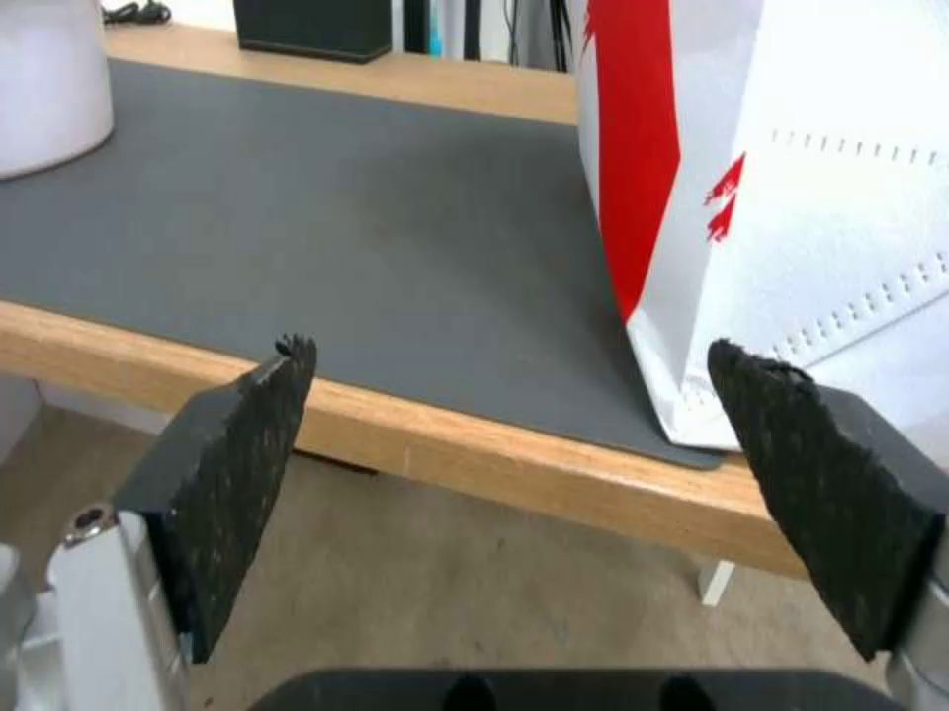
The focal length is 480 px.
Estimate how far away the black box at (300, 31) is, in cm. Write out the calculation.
Actual size ≈ 22.5 cm
Edge pixels: (237, 31), (390, 31)
Size in pixels = 390 − 237 = 153 px
Depth = focal length × actual size ÷ size in pixels = 480 × 22.5 ÷ 153 = 70.6 cm
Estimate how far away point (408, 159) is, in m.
0.444
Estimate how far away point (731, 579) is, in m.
1.116
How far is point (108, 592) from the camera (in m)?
0.065
